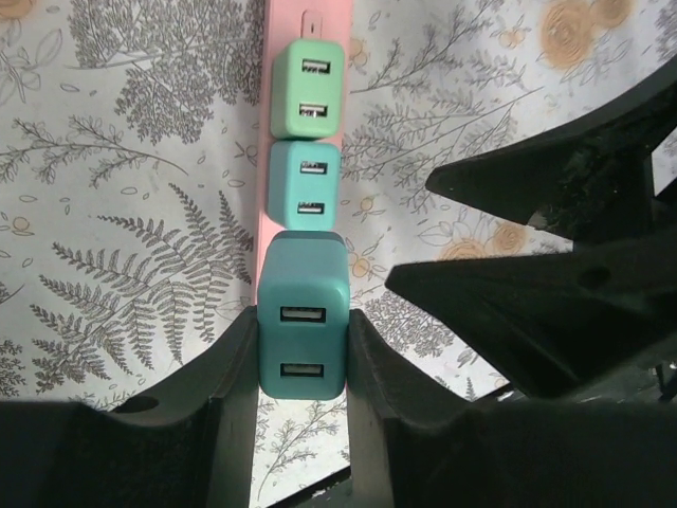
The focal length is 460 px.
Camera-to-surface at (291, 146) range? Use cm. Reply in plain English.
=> The camera sees the surface at (291, 146) at a depth of 19.9 centimeters.
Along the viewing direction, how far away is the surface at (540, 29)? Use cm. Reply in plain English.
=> The z-distance from the camera to the surface at (540, 29) is 30.8 centimeters.
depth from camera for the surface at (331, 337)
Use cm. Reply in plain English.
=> The image puts the surface at (331, 337) at a depth of 12.5 centimeters.
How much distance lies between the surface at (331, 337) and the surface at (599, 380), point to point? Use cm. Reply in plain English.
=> Measured in 3D, the distance from the surface at (331, 337) to the surface at (599, 380) is 9.7 centimeters.
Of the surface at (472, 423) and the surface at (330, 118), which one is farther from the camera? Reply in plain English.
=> Between the surface at (330, 118) and the surface at (472, 423), the one lying at greater depth is the surface at (330, 118).
